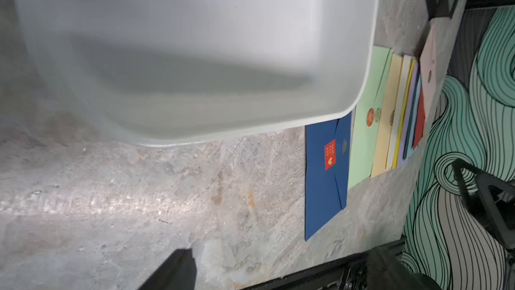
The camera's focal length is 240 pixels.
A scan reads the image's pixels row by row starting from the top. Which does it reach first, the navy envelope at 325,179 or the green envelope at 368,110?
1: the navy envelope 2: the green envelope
2: the green envelope
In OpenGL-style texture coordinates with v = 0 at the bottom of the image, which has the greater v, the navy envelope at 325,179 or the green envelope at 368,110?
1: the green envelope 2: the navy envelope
1: the green envelope
